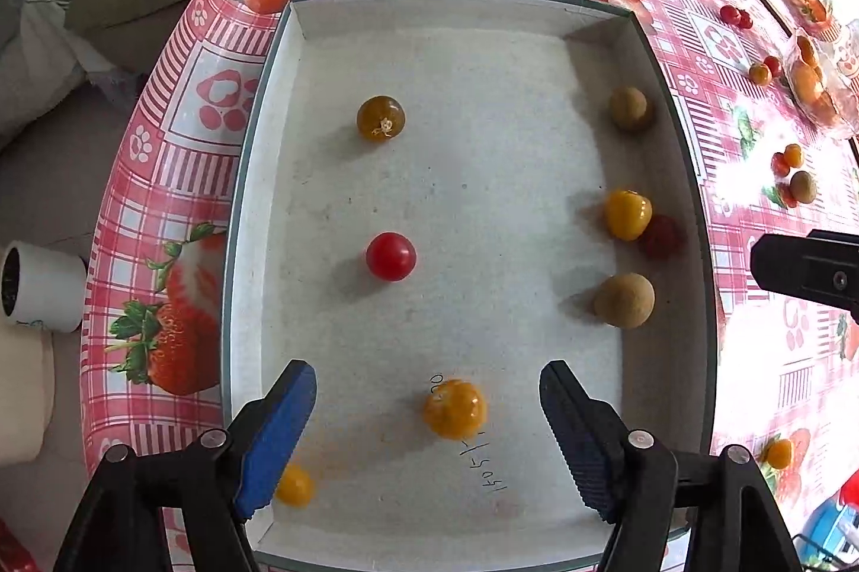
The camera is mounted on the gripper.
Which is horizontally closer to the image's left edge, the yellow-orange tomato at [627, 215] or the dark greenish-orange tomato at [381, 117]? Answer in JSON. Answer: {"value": "the dark greenish-orange tomato"}
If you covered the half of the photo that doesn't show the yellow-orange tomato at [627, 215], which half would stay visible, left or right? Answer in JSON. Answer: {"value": "right"}
